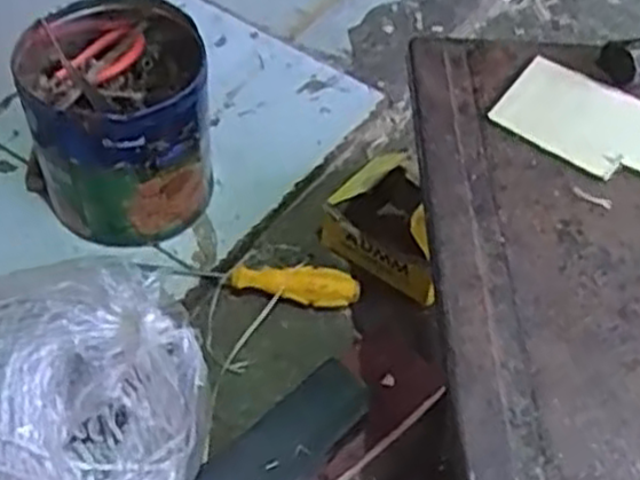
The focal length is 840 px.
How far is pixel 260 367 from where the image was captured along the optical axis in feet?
2.212

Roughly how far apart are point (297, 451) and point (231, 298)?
0.175m

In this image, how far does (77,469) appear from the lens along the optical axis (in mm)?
480

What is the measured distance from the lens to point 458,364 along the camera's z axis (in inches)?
16.02

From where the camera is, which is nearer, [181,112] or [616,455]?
[616,455]

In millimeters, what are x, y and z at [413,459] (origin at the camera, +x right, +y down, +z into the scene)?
(70, 165, 628)

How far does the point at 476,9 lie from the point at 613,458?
2.403 feet

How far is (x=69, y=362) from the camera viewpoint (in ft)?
1.610

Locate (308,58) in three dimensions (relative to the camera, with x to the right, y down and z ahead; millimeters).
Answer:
(-13, -195, 909)

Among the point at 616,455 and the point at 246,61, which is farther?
the point at 246,61

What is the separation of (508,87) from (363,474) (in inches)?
11.59

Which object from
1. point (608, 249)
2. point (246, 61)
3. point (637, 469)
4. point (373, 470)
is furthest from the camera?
point (246, 61)

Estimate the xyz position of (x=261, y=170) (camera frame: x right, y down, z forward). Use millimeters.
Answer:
(-56, -67, 802)

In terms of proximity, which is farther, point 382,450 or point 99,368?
point 382,450

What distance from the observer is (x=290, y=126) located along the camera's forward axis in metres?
0.841

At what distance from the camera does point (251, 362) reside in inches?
26.48

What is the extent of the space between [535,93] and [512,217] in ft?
0.352

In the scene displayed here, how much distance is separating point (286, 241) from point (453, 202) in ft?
1.002

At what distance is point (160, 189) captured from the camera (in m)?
0.684

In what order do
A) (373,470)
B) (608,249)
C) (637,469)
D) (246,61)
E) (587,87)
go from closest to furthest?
(637,469)
(608,249)
(587,87)
(373,470)
(246,61)

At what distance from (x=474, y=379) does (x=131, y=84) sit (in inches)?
15.84

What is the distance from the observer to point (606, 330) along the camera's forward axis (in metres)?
0.424

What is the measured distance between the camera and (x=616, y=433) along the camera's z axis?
38.7cm
